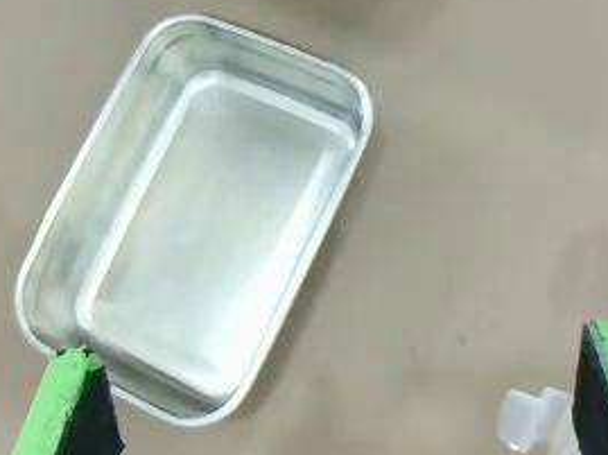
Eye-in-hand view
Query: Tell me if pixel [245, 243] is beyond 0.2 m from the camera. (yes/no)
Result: Yes
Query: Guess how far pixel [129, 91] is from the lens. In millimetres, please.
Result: 424 mm
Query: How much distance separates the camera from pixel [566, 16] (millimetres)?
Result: 434 mm
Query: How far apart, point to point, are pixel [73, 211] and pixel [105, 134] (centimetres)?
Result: 4.4 cm
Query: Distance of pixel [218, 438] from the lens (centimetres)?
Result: 41.3 cm
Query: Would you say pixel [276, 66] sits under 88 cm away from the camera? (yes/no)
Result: Yes
